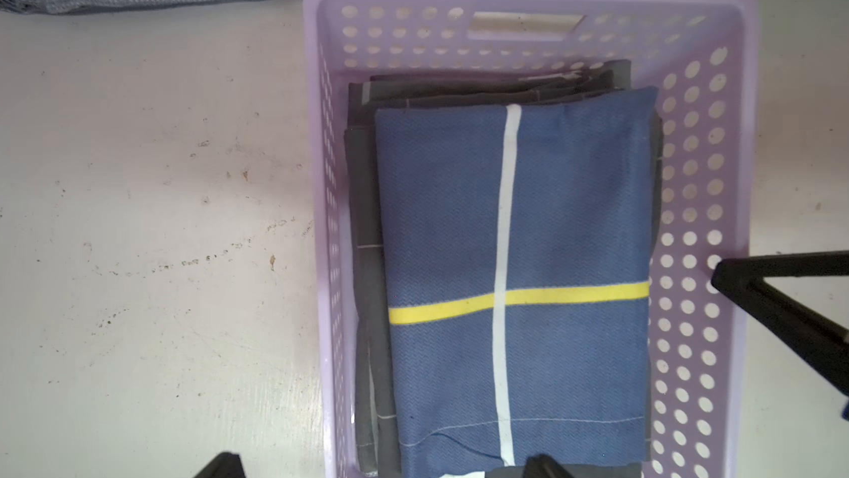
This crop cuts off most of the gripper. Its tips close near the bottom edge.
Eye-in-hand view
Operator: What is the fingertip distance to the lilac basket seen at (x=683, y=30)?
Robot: 28.8 centimetres
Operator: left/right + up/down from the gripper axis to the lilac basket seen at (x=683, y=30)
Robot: 18.4 centimetres right, 12.4 centimetres up
